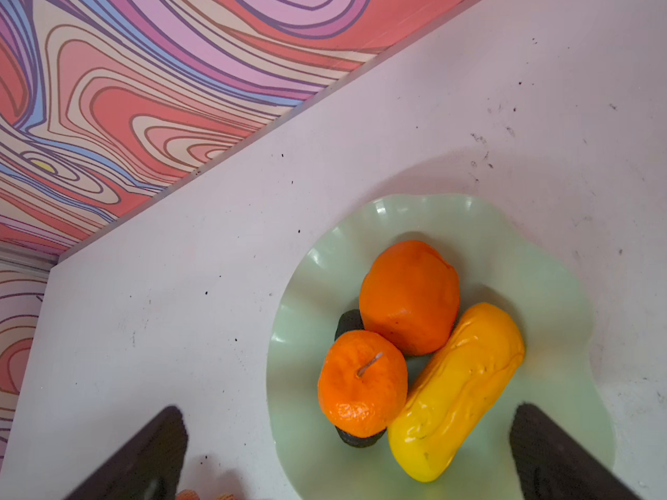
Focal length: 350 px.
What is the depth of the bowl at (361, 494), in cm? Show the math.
True span ≈ 21.9 cm
Edge pixels: (267, 370), (588, 363)
Span in pixels = √((588 − 267)² + (370 − 363)²) = 321 px
Depth = focal length × true span / span in pixels = 350 × 21.9 / 321 = 23.9 cm
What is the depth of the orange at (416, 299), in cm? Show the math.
True span ≈ 6.5 cm
Edge pixels: (371, 269), (453, 323)
Span in pixels = √((453 − 371)² + (323 − 269)²) = 98 px
Depth = focal length × true span / span in pixels = 350 × 6.5 / 98 = 23.2 cm
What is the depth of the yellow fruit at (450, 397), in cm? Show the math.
True span ≈ 11.6 cm
Edge pixels: (401, 466), (509, 316)
Span in pixels = √((509 − 401)² + (466 − 316)²) = 185 px
Depth = focal length × true span / span in pixels = 350 × 11.6 / 185 = 21.9 cm
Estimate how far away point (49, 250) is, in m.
0.727
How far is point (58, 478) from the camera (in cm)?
47.0
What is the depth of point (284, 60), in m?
0.456
